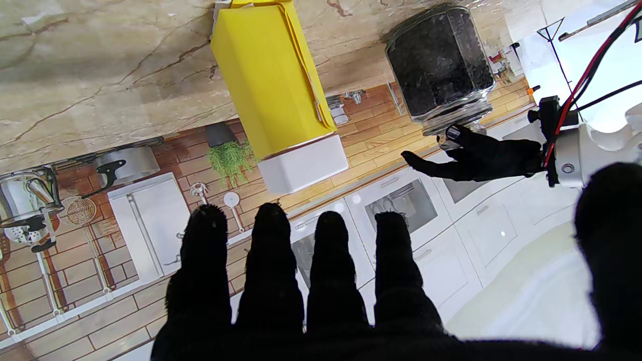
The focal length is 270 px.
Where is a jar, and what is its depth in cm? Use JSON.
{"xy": [439, 65], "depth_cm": 34.8}
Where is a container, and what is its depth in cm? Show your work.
Position in the image: (271, 85)
Endpoints: (234, 106), (318, 77)
Span in the image = sqrt((318 - 234)^2 + (106 - 77)^2) = 89 px
True span: about 7.1 cm
Distance from the camera = focal length * true span / span in the image = 270 * 7.1 / 89 = 21.5 cm
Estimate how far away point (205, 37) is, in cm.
22.0
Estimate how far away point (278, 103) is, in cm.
20.0
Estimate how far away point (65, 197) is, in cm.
46.3
